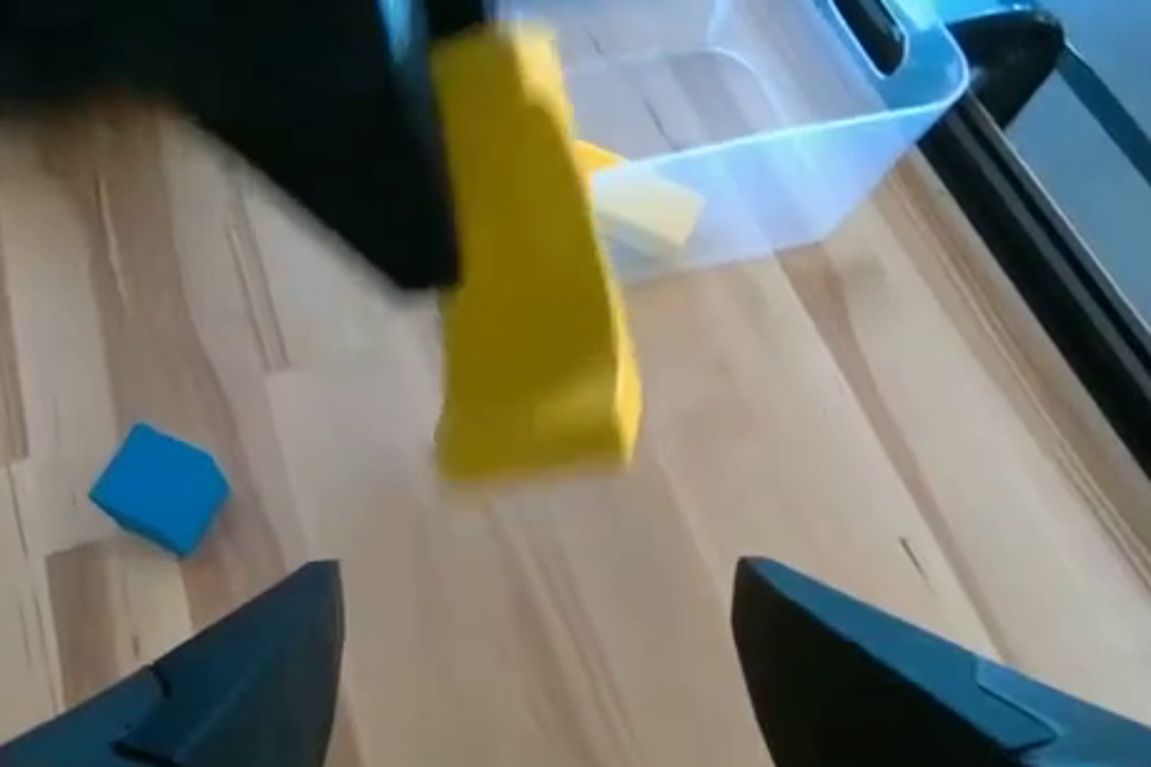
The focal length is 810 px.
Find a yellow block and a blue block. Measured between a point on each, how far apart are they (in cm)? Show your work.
Yellow block: pixel (507, 99), depth ≈ 12.6 cm
Blue block: pixel (161, 490), depth ≈ 26.8 cm
Difference across the image ≈ 12.7 cm
Depth difference = 26.8 - 12.6 = 14.2 cm
Straight-line distance = sqrt(difference across the image^2 + depth difference^2) = sqrt(12.7^2 + 14.2^2) = 19.1 cm
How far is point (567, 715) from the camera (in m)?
0.271
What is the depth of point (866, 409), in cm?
32.4
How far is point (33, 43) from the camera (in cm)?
34.5
